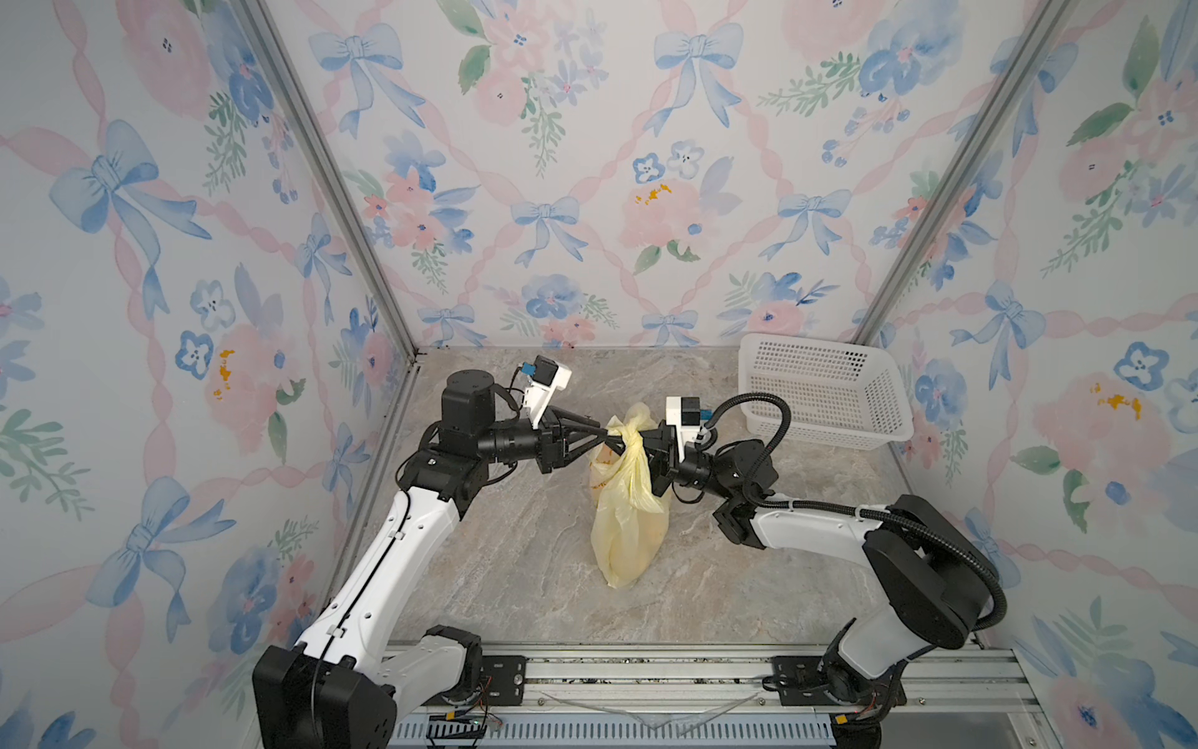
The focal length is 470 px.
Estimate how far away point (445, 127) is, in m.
0.85
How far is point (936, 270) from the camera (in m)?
0.98
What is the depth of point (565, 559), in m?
0.89
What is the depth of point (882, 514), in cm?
51.5
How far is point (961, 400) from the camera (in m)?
0.90
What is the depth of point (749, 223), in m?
1.01
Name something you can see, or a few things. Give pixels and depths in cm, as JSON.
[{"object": "aluminium base rail", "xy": [581, 696], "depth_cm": 75.2}]
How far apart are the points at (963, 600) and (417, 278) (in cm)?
113.4
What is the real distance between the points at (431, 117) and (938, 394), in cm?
113.3
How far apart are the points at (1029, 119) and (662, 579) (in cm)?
99.5
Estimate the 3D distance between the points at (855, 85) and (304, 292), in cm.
103.7
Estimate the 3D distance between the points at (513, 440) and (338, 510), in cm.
57.6
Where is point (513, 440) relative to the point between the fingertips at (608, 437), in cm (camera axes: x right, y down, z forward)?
-12.5, -0.2, -6.8
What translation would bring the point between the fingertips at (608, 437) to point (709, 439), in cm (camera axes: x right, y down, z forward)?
14.9, 0.2, 0.3
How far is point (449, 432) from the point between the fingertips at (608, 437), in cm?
22.6
